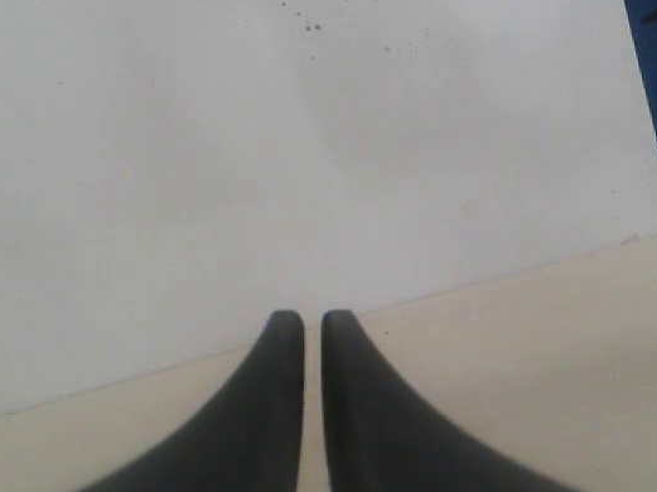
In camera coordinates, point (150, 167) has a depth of 59.8 centimetres.
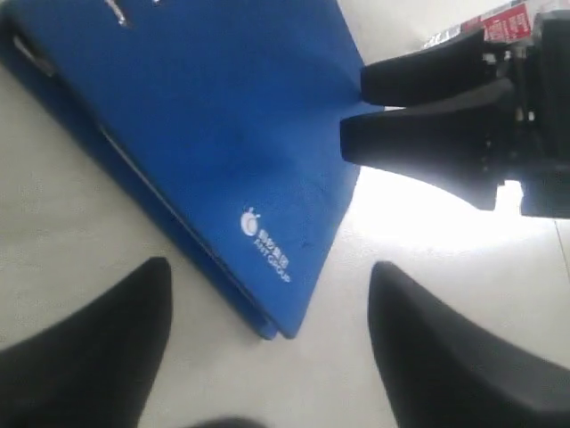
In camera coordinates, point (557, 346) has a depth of 52.7 centimetres.
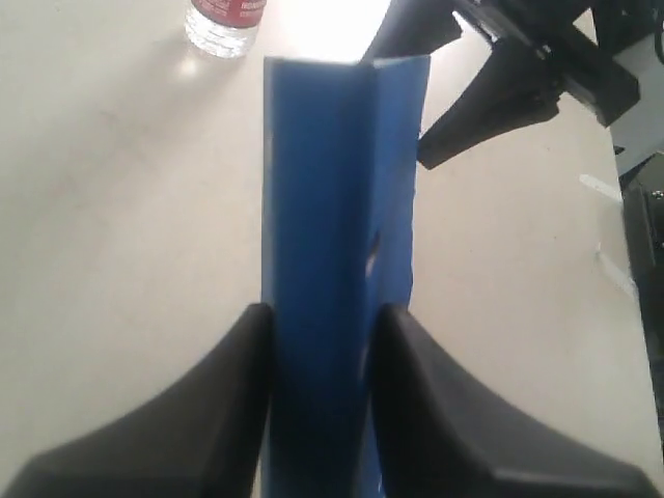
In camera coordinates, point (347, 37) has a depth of 55.9 centimetres.
